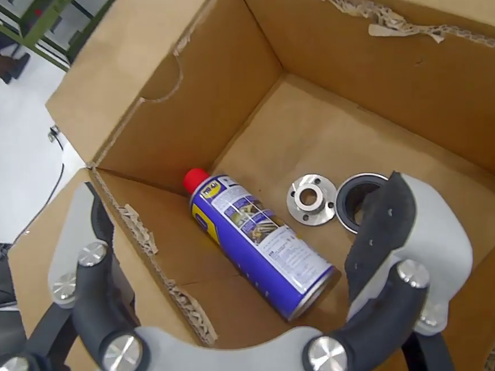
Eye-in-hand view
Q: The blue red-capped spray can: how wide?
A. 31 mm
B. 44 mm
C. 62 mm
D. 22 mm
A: C
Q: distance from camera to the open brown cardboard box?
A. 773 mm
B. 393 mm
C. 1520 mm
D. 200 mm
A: D
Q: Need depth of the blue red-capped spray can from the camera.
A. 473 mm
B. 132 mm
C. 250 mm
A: C
